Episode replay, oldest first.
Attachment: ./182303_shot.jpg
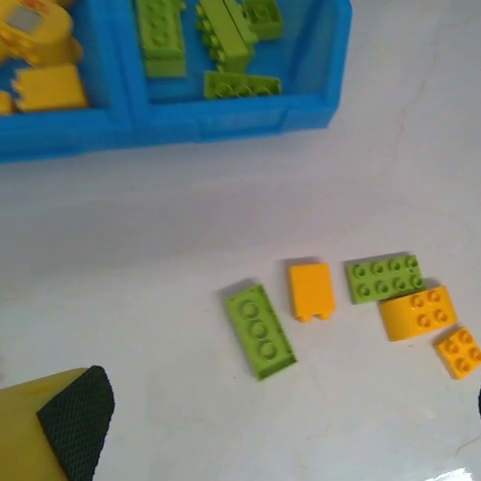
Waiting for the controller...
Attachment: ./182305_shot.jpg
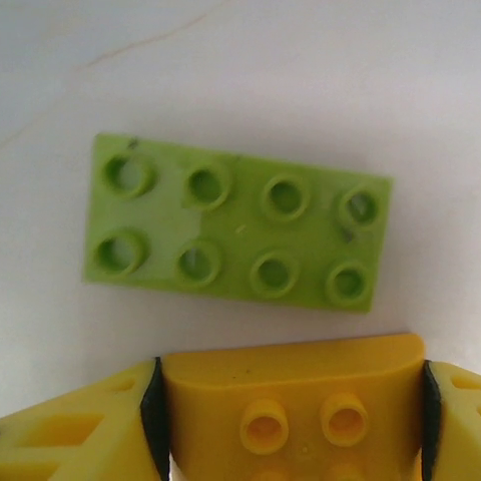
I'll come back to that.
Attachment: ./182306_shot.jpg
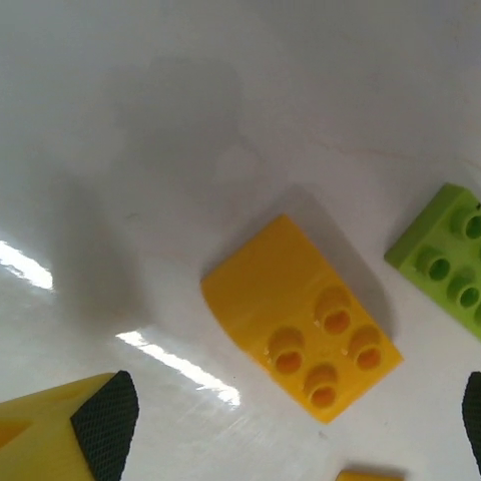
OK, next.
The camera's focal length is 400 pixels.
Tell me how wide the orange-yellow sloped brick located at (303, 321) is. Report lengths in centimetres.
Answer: A grasp on the orange-yellow sloped brick located at (303, 321) requires a jaw opening of about 3.2 cm.
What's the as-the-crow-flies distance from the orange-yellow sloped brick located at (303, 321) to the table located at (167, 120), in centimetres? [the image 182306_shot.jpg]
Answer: Measured point to point, the orange-yellow sloped brick located at (303, 321) and the table located at (167, 120) are 6.1 cm apart.
